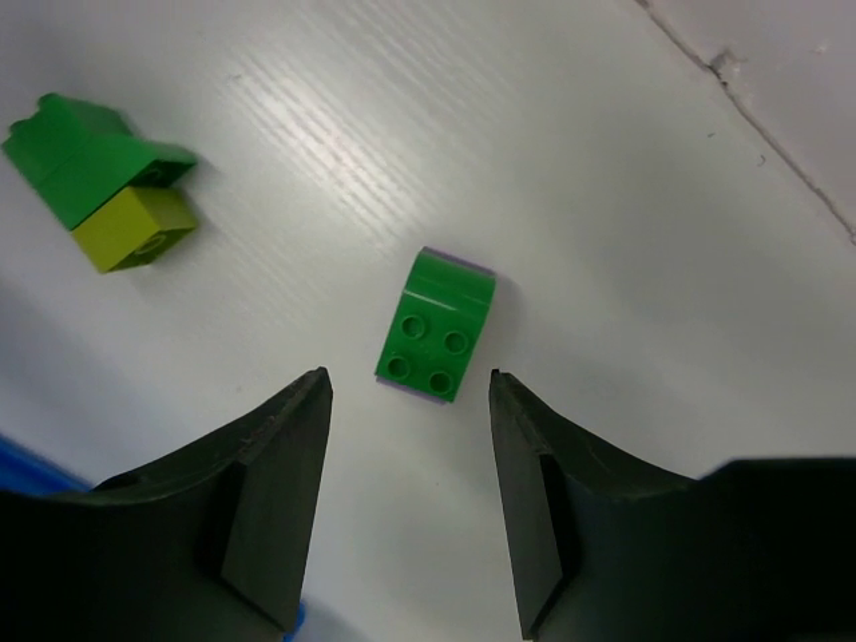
With only rightward moves allowed in the camera's view, which of the lime brick seen at <141, 221> or the green brick seen at <444, 306> should be moved to close the gap between them? The lime brick
Which direction, right or left as seen by the camera, moves the green brick seen at <444, 306> horizontally farther from the lime brick seen at <141, 221>? Right
